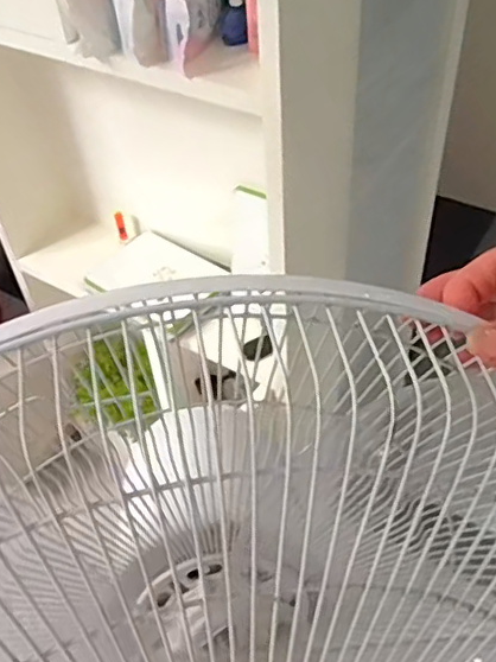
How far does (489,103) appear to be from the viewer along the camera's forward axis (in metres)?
1.964

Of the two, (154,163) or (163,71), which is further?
(154,163)

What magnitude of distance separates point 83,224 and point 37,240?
8.8 cm

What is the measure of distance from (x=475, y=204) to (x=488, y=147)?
0.189 meters

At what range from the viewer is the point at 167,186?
3.610ft

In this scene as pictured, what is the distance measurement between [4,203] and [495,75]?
4.958 ft

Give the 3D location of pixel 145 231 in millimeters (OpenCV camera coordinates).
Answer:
(-179, -174, 1143)

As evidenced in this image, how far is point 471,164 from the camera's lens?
2.055 metres

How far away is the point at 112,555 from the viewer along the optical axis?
1.268 ft

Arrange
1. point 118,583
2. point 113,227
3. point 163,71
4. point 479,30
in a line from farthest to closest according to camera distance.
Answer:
point 479,30
point 113,227
point 163,71
point 118,583

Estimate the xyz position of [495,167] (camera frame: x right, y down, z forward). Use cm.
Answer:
(78.3, -51.9, 204.7)

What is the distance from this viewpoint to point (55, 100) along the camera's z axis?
1051 mm

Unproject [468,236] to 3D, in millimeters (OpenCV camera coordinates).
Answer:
(727, -314, 2150)

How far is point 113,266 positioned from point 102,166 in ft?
0.601

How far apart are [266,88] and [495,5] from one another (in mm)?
1553

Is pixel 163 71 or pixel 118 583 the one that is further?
pixel 163 71

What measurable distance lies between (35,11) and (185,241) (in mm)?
485

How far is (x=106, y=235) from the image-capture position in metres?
1.224

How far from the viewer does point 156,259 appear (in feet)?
3.591

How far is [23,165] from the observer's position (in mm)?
1087

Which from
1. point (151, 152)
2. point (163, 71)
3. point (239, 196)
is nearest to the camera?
point (163, 71)

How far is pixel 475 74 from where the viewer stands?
1.928 metres

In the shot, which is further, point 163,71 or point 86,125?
point 86,125
